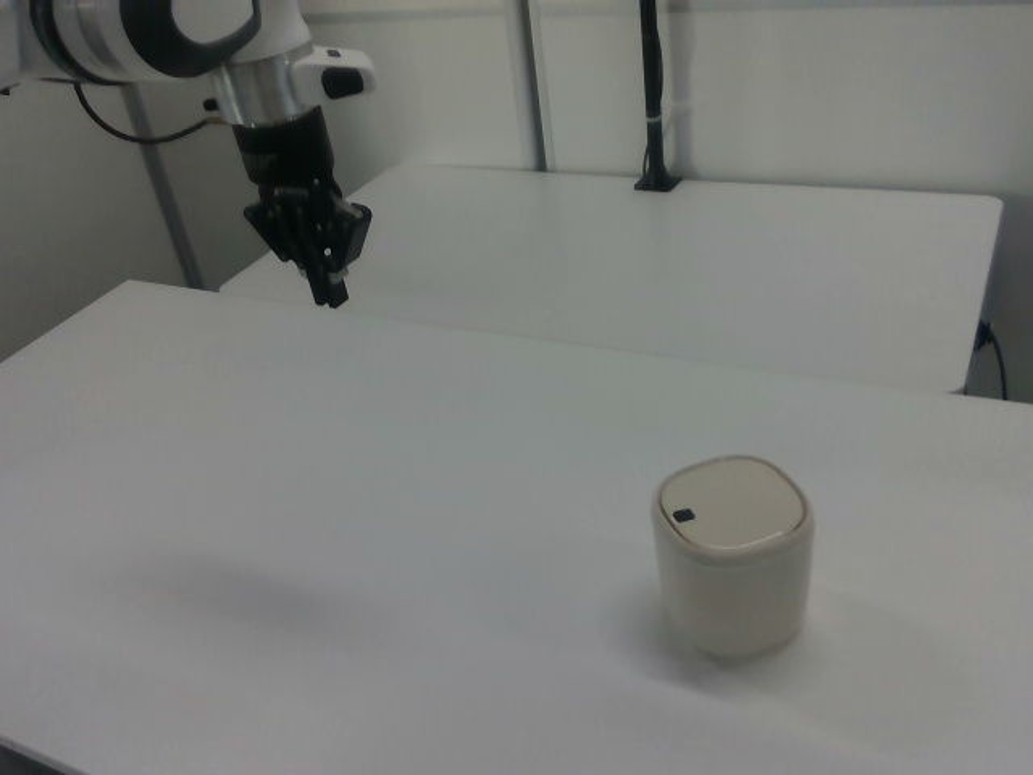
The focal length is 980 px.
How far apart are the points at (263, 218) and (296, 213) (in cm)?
5.3
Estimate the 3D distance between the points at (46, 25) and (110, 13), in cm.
7.3
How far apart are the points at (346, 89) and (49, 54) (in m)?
0.22
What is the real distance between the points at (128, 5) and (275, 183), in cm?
19.1
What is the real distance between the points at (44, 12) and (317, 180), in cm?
23.1
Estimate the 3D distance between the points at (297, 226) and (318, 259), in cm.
3.3
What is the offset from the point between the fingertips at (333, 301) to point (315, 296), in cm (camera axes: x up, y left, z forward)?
0.4, 1.5, -0.8
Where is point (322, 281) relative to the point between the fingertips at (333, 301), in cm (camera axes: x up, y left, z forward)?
1.7, 0.9, -0.7
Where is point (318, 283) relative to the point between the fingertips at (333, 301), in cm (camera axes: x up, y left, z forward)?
1.5, 1.1, -1.0
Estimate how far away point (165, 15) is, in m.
0.66
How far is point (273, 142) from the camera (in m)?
0.80
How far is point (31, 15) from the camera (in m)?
0.70
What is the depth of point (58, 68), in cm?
72.5
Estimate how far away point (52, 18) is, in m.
0.69
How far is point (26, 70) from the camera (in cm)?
71.1
